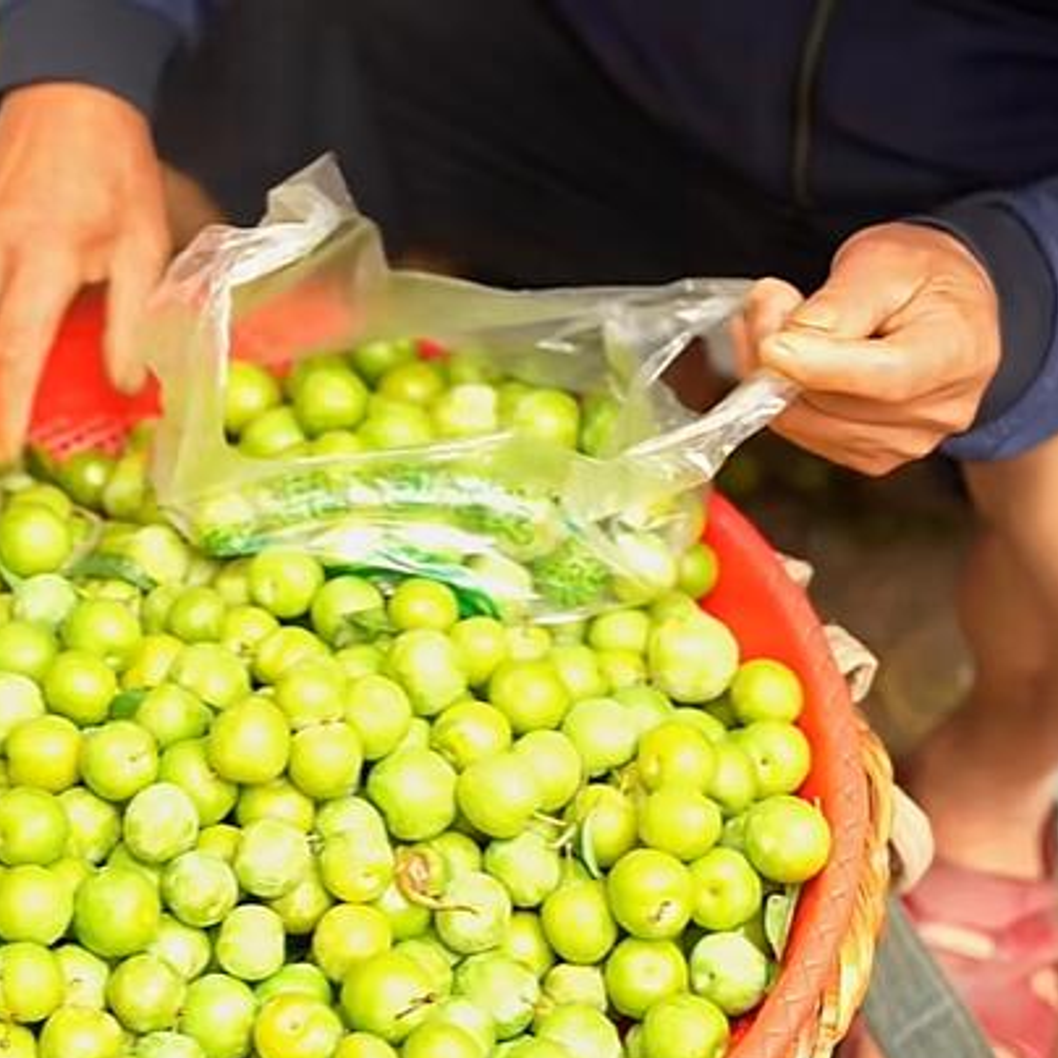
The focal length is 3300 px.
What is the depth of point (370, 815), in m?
1.32
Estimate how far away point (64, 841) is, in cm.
130.9
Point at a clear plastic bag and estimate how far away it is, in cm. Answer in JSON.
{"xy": [462, 483], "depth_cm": 142.3}
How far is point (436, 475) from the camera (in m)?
1.43
